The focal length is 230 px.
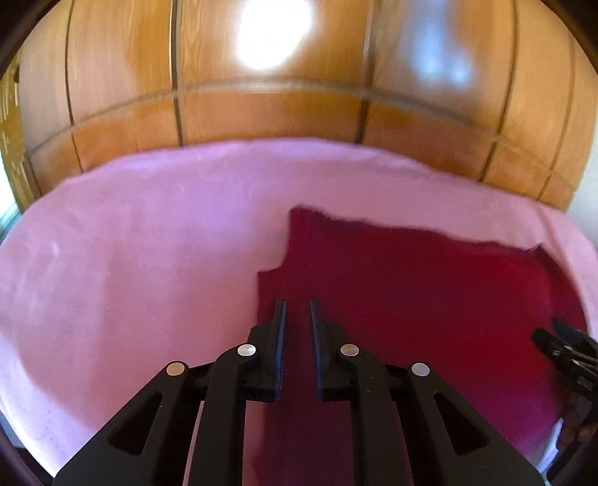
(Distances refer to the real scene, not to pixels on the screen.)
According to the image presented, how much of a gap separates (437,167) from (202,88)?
1.885ft

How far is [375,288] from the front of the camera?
0.545ft

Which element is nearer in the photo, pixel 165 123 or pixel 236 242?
pixel 236 242

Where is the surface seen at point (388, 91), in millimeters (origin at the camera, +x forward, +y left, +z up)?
(370, -184, 324)

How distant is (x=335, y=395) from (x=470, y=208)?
406 mm

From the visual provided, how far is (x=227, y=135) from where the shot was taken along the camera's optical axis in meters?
0.444

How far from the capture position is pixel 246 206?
26.9cm

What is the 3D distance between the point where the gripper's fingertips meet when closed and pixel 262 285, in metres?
0.064

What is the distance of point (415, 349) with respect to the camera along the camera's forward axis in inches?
5.12

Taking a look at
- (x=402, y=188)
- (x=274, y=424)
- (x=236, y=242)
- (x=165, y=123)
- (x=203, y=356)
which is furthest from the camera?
(x=165, y=123)

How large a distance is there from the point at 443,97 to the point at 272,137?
0.402m

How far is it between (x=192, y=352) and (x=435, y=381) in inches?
6.03

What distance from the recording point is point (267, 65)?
343 millimetres

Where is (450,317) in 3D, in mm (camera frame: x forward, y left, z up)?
(145, -116, -53)

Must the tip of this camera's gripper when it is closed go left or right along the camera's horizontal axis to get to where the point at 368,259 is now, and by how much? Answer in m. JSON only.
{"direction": "right", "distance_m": 0.059}

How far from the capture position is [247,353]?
0.073m

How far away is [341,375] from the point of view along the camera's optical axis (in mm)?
68

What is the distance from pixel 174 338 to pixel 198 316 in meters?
0.027

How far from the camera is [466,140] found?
1.371 feet

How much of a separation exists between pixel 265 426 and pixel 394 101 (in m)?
0.547

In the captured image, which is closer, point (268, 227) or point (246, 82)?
point (268, 227)

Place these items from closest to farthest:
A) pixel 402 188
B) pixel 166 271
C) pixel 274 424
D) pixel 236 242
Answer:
pixel 274 424 < pixel 166 271 < pixel 236 242 < pixel 402 188

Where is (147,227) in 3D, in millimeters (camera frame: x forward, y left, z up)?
(234, 184, 25)

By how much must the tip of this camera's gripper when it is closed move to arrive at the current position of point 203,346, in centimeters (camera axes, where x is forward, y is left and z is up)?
(1.7, 7.0, -3.7)

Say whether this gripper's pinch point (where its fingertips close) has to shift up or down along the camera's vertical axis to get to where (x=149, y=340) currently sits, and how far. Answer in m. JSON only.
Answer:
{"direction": "down", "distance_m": 0.038}

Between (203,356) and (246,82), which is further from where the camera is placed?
(246,82)

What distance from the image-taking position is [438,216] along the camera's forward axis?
0.289m
